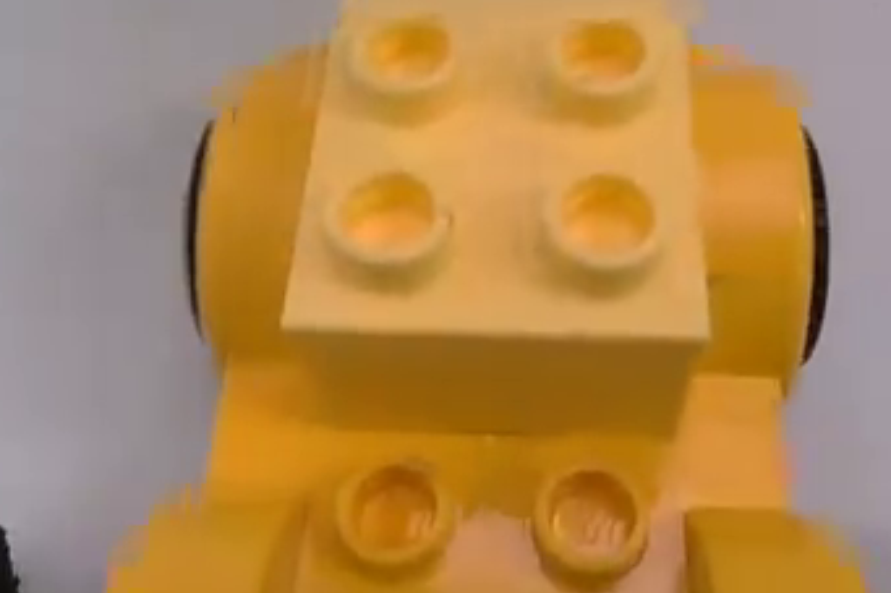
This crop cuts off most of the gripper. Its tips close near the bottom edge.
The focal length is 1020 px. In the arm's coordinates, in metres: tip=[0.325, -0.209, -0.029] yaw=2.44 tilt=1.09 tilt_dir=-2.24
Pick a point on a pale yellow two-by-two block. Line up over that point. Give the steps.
Pale yellow two-by-two block: at (500, 194)
Spot straight below the gripper: (511, 570)
Error right in the picture ~ 0.001 m
Error up in the picture ~ 0.022 m
Picture right, in the arm's axes = (cos(yaw), sin(yaw)) = (cos(2.44), sin(2.44)) = (-0.764, 0.645)
Picture up, in the arm's axes = (-sin(yaw), cos(yaw)) = (-0.645, -0.764)
Move = error right * picture right + error up * picture up = 0.001 * (-0.764, 0.645) + 0.022 * (-0.645, -0.764) = (-0.015, -0.016) m
Goal = tip + move = (0.325, -0.209) + (-0.015, -0.016) = (0.310, -0.225) m
Distance to move = sqrt((-0.015)**2 + (-0.016)**2) = 0.022 m
Lined up already (within 0.02 m)? 0.022 >= 0.02, so no
